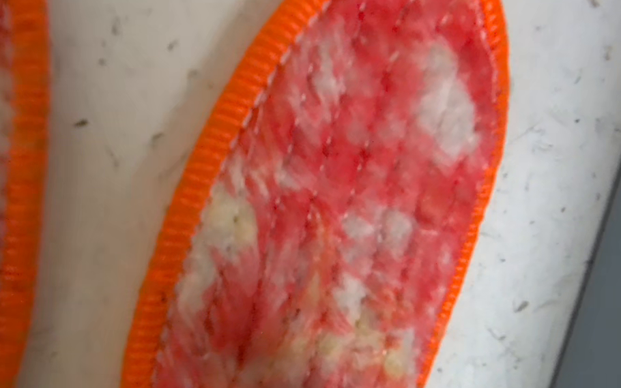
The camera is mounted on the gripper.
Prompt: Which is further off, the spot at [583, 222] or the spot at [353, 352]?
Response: The spot at [583, 222].

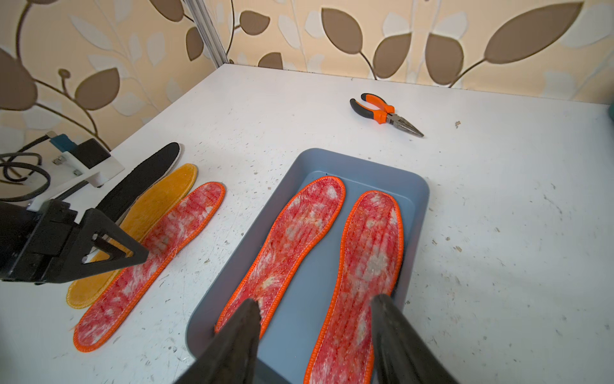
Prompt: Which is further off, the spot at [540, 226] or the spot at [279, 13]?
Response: The spot at [279, 13].

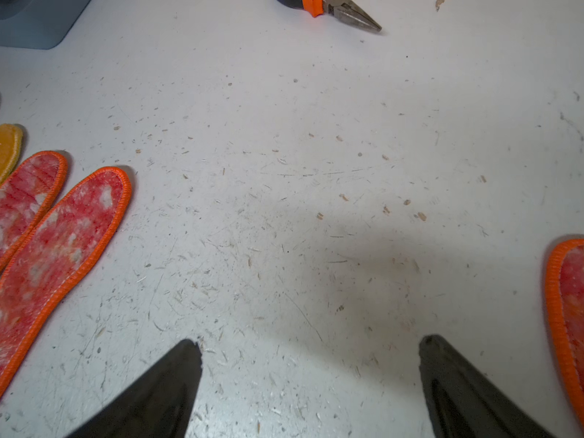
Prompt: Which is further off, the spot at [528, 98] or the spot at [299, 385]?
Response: The spot at [528, 98].

